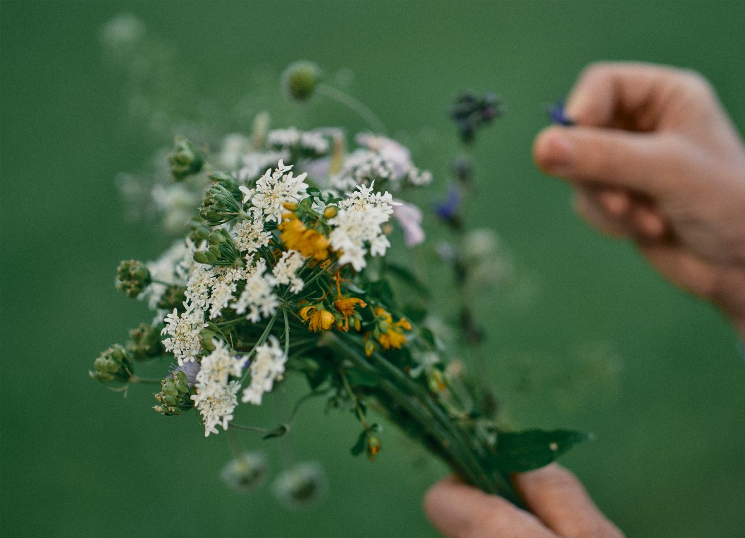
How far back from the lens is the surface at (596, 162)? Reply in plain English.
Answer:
In this image, the depth of the surface at (596, 162) is roughly 0.523 metres.
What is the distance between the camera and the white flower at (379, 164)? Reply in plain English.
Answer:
The white flower at (379, 164) has a depth from the camera of 0.385 metres.
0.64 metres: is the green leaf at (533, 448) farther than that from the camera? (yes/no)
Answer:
no
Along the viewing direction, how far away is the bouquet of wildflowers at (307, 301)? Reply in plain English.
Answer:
The distance between the camera and the bouquet of wildflowers at (307, 301) comes out to 0.344 metres.
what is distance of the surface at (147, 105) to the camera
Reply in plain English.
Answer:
The photo places the surface at (147, 105) at a depth of 0.516 metres.
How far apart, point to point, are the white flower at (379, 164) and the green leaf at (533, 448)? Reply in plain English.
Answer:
As the crow flies, the white flower at (379, 164) to the green leaf at (533, 448) is 0.128 metres.
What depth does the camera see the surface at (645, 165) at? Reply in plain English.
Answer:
The z-distance from the camera to the surface at (645, 165) is 0.520 metres.
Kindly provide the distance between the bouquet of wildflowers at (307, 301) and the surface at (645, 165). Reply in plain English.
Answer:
The bouquet of wildflowers at (307, 301) and the surface at (645, 165) are 0.251 metres apart.
